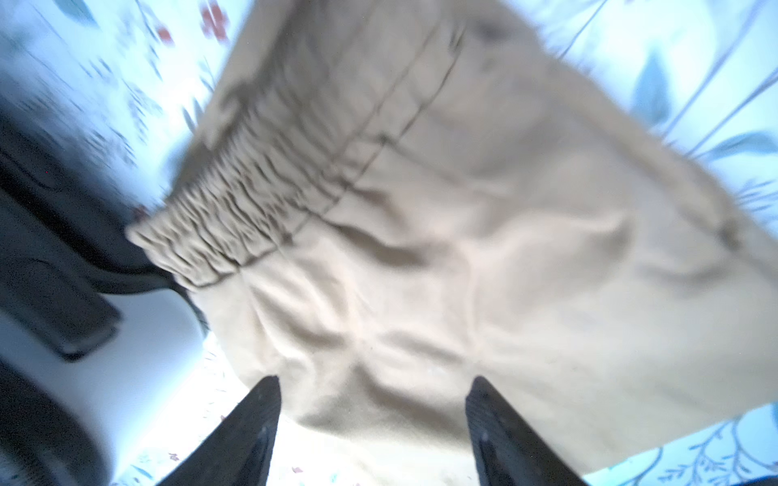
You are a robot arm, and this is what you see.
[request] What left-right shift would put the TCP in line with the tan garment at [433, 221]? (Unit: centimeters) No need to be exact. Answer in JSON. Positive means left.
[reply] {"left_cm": -3}
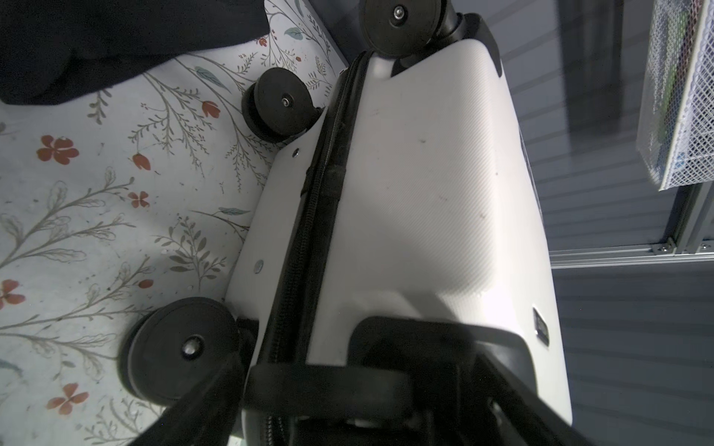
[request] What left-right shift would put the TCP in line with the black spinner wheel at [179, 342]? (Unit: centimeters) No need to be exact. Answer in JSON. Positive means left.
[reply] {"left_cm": 10}
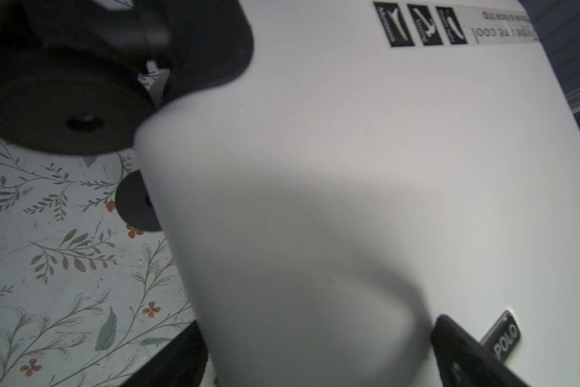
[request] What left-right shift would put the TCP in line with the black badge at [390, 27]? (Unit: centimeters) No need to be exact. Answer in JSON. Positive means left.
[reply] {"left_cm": -4}
